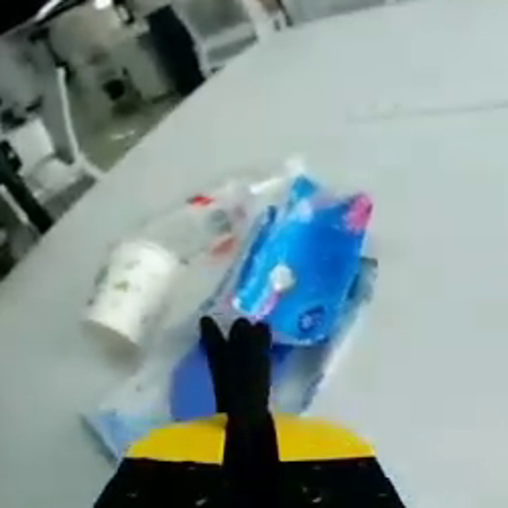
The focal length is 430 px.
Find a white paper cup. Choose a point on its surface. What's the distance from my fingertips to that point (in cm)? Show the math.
Where the fingertips would meet: at (270, 398), depth ~ 12.8 cm
White paper cup: at (127, 303), depth ~ 32.3 cm
Forward = object depth - fingertip depth = 32.3 - 12.8 = 19.5 cm
Right of the fingertips ~ -9.5 cm
Down from the fingertips ~ 0.8 cm
Straight-line distance = sqrt(forward**2 + right**2 + down**2) = sqrt(19.5**2 + (-9.5)**2 + 0.8**2) = 21.7 cm
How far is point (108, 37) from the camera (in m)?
4.14
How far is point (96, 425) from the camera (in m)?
0.26
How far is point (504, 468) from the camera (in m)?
0.15
